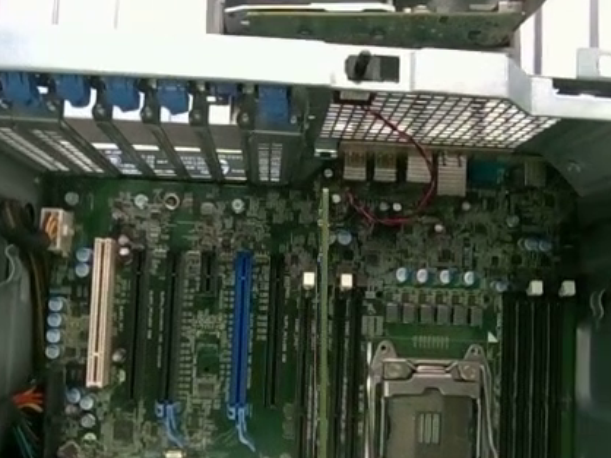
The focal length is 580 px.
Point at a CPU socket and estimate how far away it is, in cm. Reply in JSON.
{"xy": [429, 432], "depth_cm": 34.5}
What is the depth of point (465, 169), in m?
0.329
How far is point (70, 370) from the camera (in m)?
0.336
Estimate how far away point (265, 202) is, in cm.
35.2
